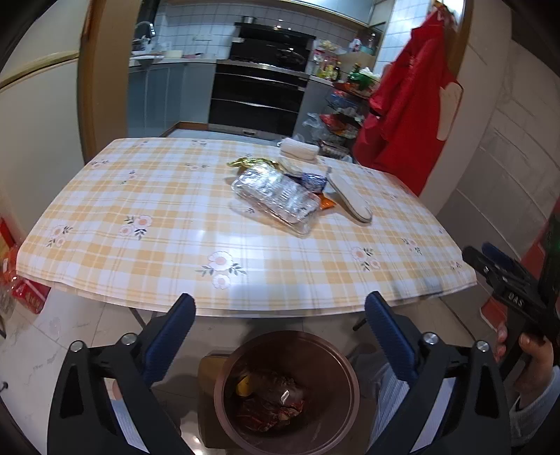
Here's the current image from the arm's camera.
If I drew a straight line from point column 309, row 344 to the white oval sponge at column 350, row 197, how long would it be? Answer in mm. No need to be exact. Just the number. 348
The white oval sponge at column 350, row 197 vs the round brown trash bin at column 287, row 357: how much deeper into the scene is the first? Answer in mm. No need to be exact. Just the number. 73
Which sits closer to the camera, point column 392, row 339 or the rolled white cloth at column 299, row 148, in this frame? point column 392, row 339
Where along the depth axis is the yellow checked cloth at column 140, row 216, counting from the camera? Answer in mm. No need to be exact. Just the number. 349
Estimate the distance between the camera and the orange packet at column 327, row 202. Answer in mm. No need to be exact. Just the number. 503
